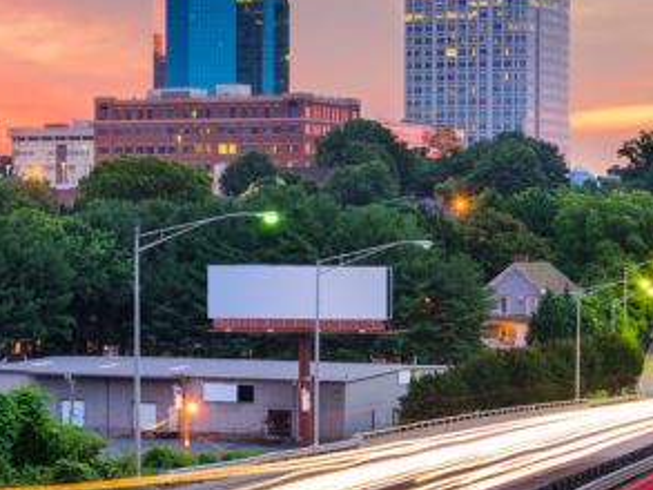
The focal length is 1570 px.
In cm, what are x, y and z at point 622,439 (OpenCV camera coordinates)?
(1457, 959, 7647)

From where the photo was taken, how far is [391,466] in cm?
6102

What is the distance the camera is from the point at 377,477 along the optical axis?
186 ft

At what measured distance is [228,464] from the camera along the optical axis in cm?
5938

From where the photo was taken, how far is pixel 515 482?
5668 centimetres

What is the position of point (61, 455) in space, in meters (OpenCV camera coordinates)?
(-9.19, 7.31, 54.57)

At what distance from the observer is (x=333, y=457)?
64.5m

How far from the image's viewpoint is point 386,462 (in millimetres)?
62962

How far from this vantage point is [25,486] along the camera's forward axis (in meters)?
50.0

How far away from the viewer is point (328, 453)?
67.1 meters

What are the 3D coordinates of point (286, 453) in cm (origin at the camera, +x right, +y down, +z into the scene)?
(-166, 867, 6511)

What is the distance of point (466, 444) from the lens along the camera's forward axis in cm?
7145
